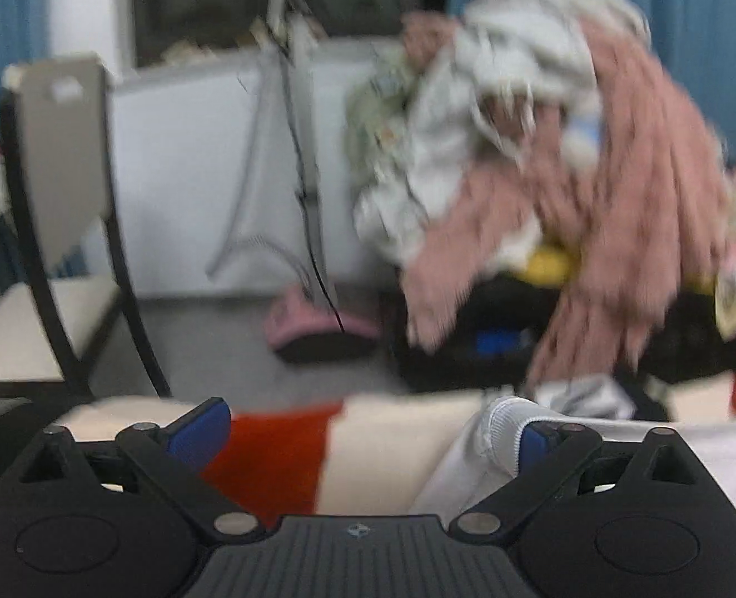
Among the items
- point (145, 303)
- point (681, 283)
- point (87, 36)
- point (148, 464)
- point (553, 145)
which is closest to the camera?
point (148, 464)

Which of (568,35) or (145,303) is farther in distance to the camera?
(145,303)

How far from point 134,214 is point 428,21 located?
3.255 ft

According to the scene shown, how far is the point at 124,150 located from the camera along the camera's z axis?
3.360ft

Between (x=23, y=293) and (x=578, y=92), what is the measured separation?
3.982 feet

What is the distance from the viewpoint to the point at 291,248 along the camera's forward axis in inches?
44.84

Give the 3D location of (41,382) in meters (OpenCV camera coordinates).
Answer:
(-0.547, 0.138, 0.534)

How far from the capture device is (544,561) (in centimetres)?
5.0

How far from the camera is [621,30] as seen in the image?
1.557ft

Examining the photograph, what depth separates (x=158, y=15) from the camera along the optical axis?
91.3cm

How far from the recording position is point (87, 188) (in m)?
0.655

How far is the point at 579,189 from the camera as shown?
0.607 meters

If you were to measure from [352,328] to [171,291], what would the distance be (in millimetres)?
658

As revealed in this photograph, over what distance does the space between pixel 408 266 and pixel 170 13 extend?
105.4 centimetres

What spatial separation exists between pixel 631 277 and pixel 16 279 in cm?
165.9

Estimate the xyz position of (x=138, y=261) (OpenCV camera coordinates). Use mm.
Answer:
(-742, -124, 1210)

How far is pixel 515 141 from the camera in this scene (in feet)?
2.058

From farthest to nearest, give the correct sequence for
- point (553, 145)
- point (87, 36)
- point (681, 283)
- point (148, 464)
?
point (87, 36) > point (553, 145) > point (681, 283) > point (148, 464)

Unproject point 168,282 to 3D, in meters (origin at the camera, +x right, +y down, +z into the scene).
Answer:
(-0.649, -0.055, 1.257)

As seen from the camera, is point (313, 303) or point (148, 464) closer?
point (148, 464)

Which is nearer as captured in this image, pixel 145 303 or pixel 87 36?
pixel 87 36

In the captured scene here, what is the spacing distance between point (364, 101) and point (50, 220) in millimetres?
659

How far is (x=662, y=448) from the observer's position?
0.075 meters
